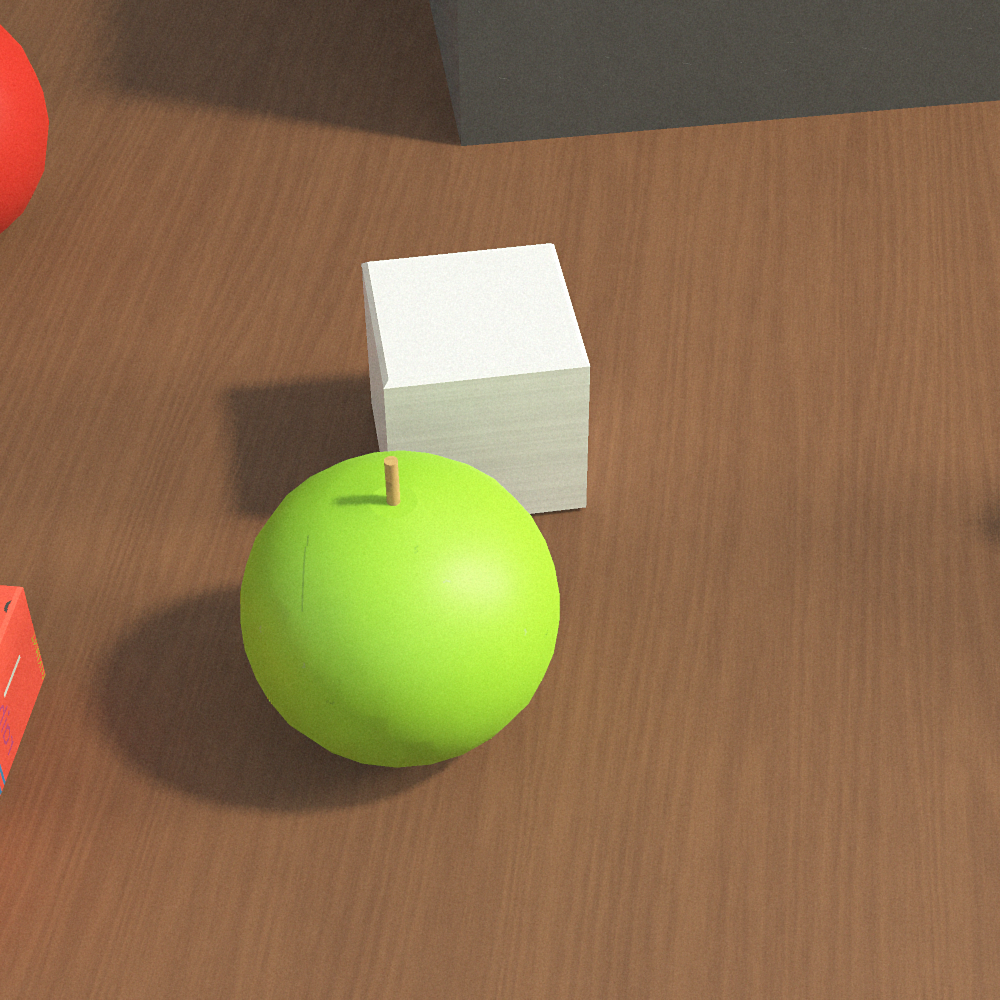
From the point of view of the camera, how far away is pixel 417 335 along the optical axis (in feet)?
1.36

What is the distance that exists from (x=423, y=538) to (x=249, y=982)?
0.281ft

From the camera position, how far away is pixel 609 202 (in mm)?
525

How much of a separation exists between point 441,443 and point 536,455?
0.02m

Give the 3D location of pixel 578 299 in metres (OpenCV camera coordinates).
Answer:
(0.020, -0.051, 0.495)

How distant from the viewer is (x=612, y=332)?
1.591 feet

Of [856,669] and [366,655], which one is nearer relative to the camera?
[366,655]

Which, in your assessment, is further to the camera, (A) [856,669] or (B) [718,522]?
(B) [718,522]

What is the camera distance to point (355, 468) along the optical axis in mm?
369

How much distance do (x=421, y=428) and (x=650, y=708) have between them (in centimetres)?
7.6

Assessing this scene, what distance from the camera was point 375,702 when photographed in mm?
353

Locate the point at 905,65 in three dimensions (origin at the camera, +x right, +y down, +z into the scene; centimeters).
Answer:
(11.3, -12.1, 54.7)

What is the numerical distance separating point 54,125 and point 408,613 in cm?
26.5

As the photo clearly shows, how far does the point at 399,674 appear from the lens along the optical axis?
13.80 inches

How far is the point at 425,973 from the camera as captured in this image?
1.158 ft

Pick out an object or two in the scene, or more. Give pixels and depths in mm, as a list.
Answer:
- cube [482, 368]: 408 mm

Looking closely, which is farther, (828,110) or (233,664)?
(828,110)

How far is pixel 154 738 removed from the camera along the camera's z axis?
0.39 m
